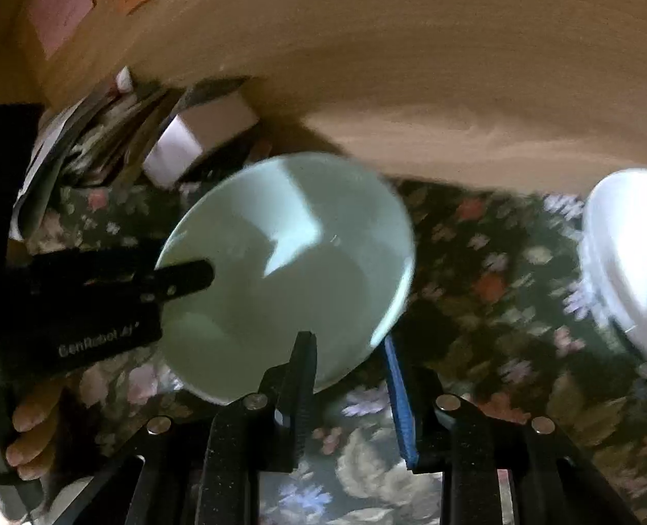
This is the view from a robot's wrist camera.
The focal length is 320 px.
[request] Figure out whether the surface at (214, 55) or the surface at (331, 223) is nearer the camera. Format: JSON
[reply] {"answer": "surface at (331, 223)"}
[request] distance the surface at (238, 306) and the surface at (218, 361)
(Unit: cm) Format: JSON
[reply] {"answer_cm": 3.9}
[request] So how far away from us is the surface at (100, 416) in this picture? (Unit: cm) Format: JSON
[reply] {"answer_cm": 18.3}
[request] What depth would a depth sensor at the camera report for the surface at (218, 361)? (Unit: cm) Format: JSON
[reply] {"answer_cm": 14.6}
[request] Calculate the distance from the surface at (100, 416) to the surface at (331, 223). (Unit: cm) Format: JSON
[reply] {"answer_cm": 23.3}
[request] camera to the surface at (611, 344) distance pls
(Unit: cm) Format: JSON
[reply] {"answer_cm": 11.9}
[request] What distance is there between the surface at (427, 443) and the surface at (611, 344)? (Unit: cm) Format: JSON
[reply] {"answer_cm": 14.7}
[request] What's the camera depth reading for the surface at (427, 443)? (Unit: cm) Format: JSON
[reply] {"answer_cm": 6.4}
